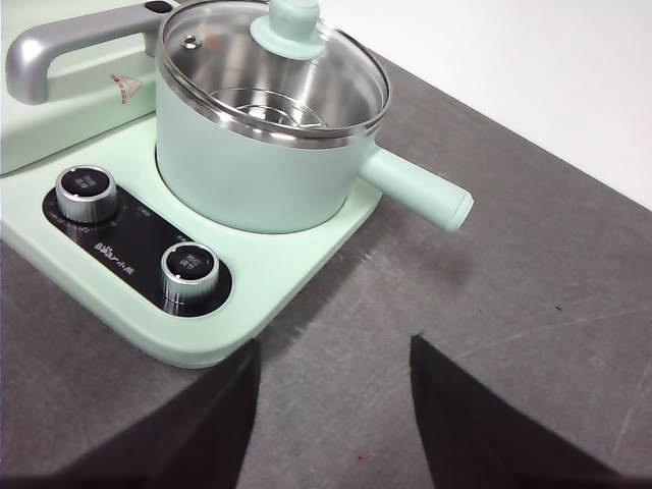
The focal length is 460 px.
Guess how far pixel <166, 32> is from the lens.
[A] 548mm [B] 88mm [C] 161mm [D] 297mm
D
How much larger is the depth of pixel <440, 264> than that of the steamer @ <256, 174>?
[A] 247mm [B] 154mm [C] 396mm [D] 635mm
B
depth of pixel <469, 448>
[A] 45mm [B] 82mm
B
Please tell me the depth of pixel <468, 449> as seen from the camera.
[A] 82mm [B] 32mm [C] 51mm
A
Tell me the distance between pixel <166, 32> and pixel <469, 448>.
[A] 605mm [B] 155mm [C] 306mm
C
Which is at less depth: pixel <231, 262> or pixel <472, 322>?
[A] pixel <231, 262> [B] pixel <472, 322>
A
